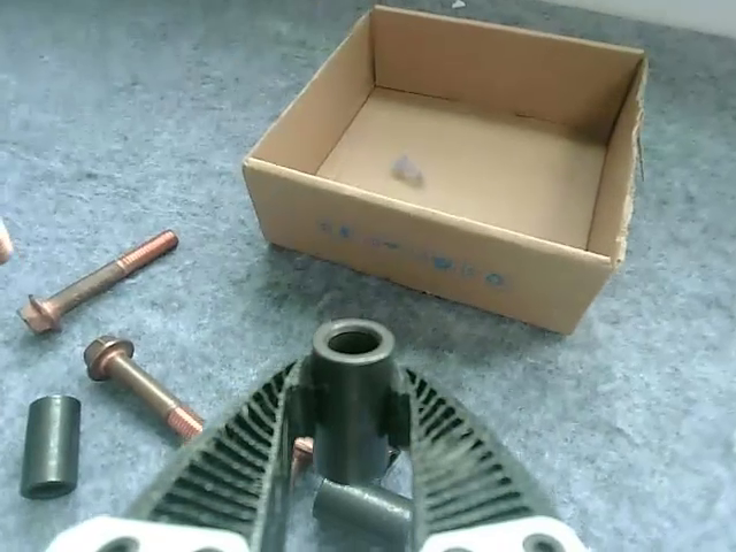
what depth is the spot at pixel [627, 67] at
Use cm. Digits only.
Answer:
27.2
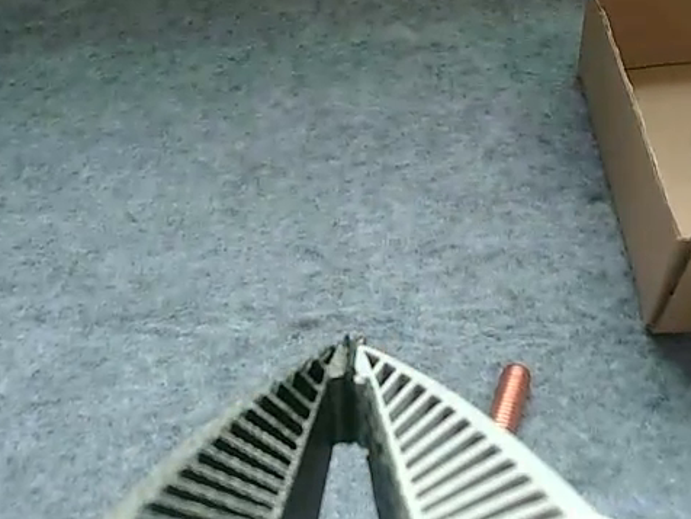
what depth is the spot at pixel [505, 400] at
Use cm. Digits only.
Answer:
20.7
